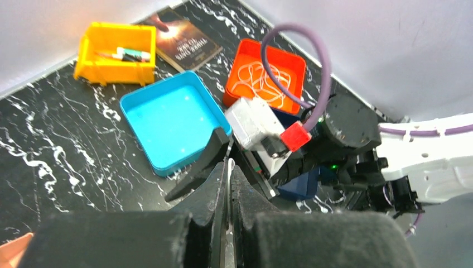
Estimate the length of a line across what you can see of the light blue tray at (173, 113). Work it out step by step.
Physical size ~ 18.9 cm
Edges: (138, 139), (213, 99)
Size in the image = sqrt((213 - 138)**2 + (139 - 99)**2) = 85 px
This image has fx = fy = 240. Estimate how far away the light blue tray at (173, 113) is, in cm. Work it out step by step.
Depth = focal length * physical size / size in the image = 240 * 18.9 / 85 = 53.4 cm
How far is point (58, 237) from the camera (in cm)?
3.1
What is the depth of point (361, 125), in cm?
23.9
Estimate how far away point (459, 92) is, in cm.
57.1
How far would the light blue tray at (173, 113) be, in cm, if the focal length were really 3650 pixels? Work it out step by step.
Depth = focal length * physical size / size in the image = 3650 * 18.9 / 85 = 811.6 cm
